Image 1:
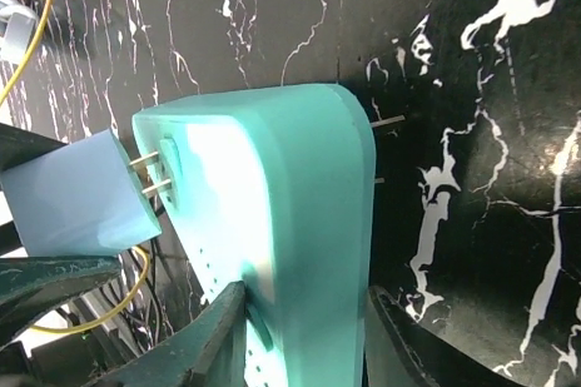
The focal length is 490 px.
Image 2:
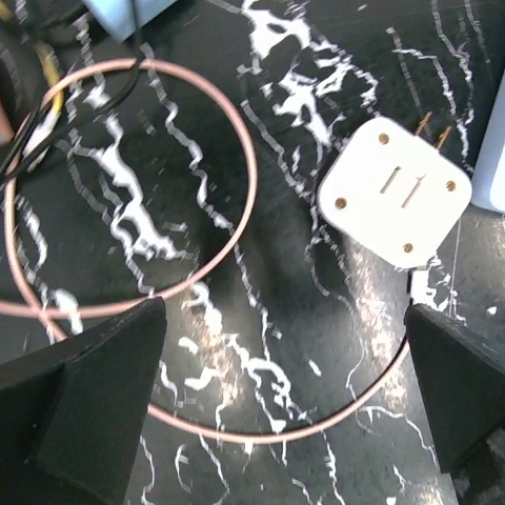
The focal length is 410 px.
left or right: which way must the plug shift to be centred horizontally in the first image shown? right
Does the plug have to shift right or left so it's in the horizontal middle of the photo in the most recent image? left
